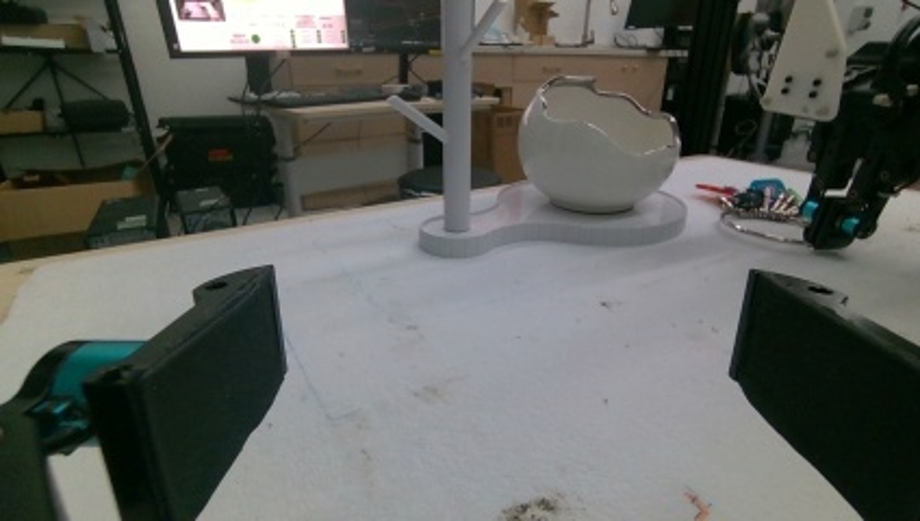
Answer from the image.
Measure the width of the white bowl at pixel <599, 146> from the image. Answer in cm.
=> I'd say 12.4 centimeters.
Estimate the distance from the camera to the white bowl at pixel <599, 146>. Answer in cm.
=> Roughly 35.5 centimeters.
